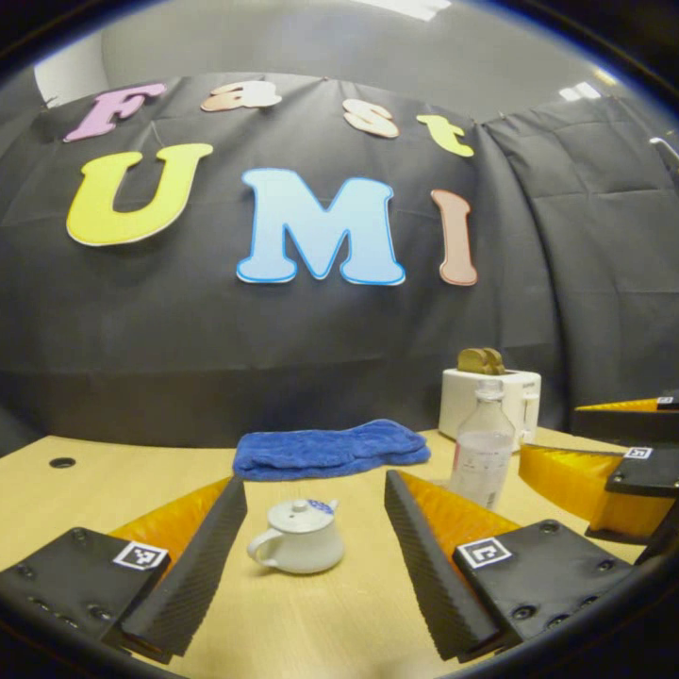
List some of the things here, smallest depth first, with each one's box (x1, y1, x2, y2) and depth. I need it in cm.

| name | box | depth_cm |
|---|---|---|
| white teapot | [247, 499, 344, 573] | 22.0 |
| clear plastic bottle | [448, 379, 518, 509] | 24.7 |
| yellow letter U | [67, 143, 213, 246] | 48.5 |
| blue towel | [233, 420, 430, 481] | 50.3 |
| blue letter M | [237, 168, 406, 286] | 62.0 |
| pink letter I | [431, 190, 478, 286] | 72.7 |

